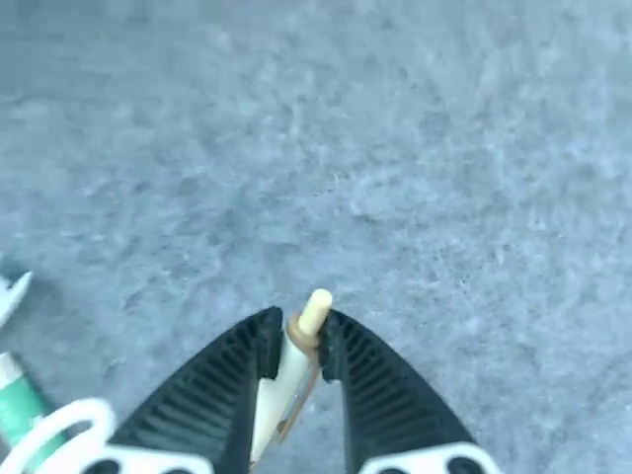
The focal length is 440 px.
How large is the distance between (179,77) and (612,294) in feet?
0.548

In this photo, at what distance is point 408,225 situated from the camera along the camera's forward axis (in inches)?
6.19

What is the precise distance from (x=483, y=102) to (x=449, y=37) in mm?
23

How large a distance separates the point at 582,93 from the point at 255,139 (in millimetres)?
106

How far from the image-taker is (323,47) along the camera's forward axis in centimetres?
14.5

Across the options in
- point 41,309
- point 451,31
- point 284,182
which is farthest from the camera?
point 41,309

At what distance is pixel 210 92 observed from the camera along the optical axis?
0.154m

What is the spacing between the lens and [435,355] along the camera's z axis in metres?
0.170

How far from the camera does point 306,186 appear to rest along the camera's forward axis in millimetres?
159

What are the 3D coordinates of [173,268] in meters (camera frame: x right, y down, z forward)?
(-0.061, 0.012, 0.176)

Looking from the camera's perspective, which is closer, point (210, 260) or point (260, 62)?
point (260, 62)

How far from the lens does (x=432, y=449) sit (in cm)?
7.9

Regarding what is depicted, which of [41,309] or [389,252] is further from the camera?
[41,309]

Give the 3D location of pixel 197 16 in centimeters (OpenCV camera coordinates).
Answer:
(-4.3, -7.3, 14.7)

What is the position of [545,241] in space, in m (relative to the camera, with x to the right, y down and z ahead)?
(0.074, 0.001, 0.152)

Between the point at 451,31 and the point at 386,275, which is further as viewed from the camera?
the point at 386,275

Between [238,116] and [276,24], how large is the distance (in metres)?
0.032

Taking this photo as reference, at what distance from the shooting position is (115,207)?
0.565 feet

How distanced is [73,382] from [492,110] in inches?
8.11

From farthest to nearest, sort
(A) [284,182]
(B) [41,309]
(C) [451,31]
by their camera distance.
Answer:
(B) [41,309] → (A) [284,182] → (C) [451,31]

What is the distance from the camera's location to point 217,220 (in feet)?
0.550

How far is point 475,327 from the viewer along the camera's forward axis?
0.164 m

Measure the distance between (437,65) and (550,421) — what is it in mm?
137
